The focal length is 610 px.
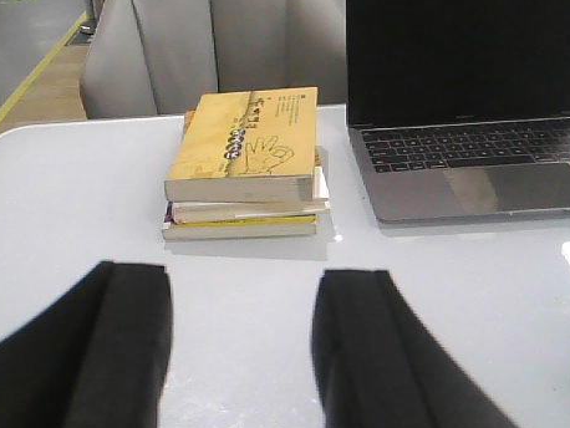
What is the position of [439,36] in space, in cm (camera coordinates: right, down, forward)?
(18.7, -21.4, 73.8)

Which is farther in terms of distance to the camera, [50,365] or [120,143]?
[120,143]

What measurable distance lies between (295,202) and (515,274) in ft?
0.667

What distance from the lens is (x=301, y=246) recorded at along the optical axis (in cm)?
59.2

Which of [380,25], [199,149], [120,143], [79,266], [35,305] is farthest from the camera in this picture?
[120,143]

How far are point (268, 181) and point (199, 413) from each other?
223mm

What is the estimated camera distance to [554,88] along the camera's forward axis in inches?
30.45

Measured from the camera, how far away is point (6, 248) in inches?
23.87

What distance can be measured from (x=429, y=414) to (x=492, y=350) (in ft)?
1.419

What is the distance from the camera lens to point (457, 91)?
767 mm

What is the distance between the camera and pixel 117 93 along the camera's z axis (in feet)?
3.252

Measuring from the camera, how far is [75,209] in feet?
2.165

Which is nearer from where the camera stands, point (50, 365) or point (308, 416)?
point (50, 365)

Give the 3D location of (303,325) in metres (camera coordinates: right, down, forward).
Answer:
(0.014, 0.090, 0.507)

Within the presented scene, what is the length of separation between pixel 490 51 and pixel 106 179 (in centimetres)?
48.9

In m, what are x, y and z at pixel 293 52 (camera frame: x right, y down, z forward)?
(0.015, -0.285, 1.064)

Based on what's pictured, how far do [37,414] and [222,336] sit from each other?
43.5 cm

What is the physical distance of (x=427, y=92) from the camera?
765mm

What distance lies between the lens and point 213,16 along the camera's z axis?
106.1 cm

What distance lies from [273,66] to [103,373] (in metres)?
1.046

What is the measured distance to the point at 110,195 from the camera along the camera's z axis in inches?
26.83

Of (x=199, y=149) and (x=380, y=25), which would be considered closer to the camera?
(x=199, y=149)

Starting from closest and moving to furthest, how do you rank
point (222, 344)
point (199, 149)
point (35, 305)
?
1. point (222, 344)
2. point (35, 305)
3. point (199, 149)
